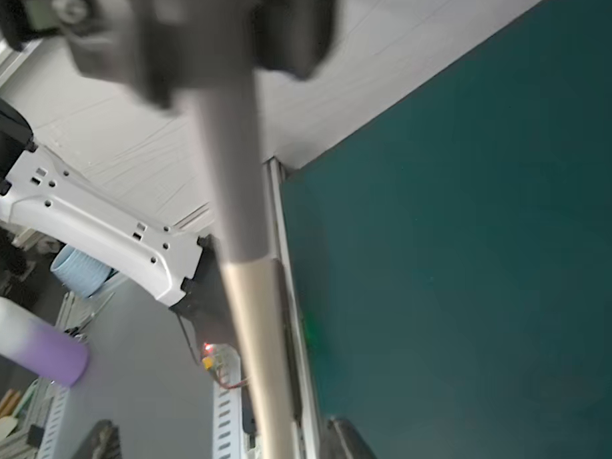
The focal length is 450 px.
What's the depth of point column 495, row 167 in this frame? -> 52.2 cm
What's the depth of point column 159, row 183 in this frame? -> 74.7 cm
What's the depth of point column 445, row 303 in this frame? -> 46.5 cm
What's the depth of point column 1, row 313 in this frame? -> 58.5 cm
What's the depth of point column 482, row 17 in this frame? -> 64.5 cm
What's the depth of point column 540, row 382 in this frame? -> 39.2 cm
